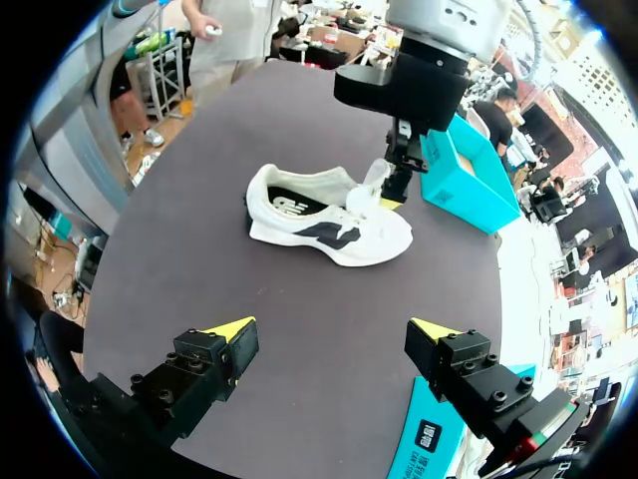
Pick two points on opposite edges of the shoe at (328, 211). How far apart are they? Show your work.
True size: about 13.9 cm
Opposite edges: (327, 171), (331, 259)
Apparent size = sqrt((331 - 327)^2 + (259 - 171)^2) = 88 px
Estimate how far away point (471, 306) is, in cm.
41.4
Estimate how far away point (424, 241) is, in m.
0.437
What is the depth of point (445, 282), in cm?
41.4
